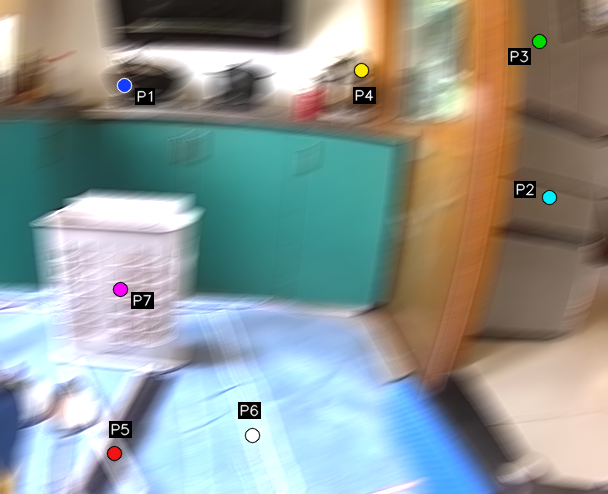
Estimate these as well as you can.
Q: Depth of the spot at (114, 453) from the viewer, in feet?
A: 0.9 ft.
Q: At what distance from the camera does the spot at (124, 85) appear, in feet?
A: 5.4 ft.
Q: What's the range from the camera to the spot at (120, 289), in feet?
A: 1.3 ft.
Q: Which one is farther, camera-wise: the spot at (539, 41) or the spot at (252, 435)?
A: The spot at (539, 41).
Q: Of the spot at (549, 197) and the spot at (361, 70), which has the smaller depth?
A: The spot at (549, 197).
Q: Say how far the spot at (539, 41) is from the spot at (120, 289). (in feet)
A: 6.1 ft.
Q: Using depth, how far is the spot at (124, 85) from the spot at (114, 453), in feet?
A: 5.7 ft.
